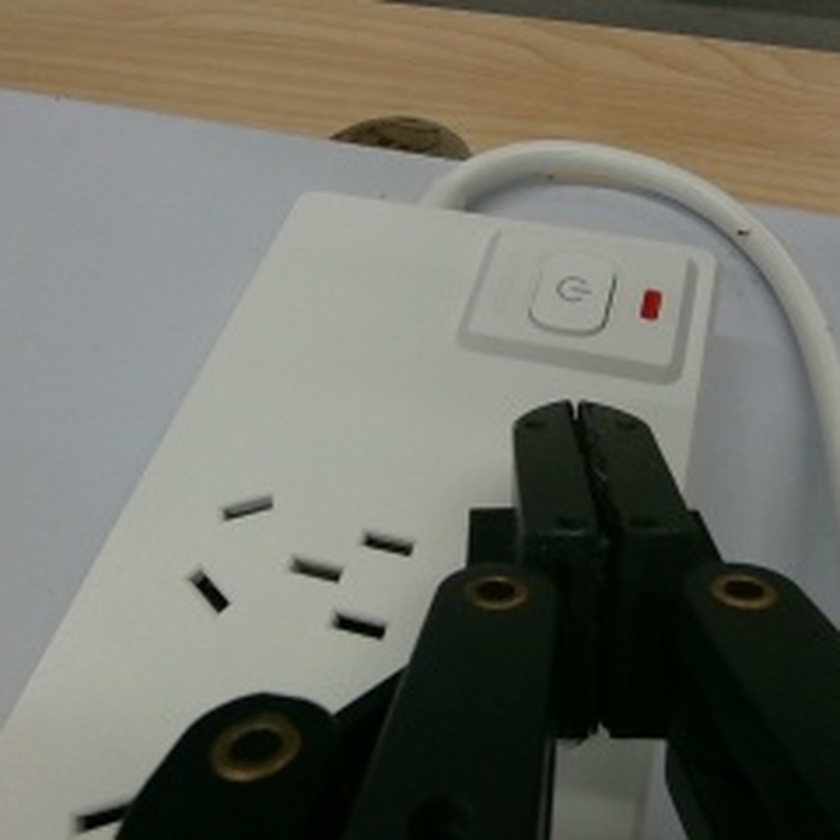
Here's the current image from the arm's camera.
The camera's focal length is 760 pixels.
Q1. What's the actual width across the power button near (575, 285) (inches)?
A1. 0.5 inches.

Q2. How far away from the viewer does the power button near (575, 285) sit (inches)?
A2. 5.3 inches.

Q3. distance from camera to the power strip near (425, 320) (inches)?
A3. 5.3 inches.

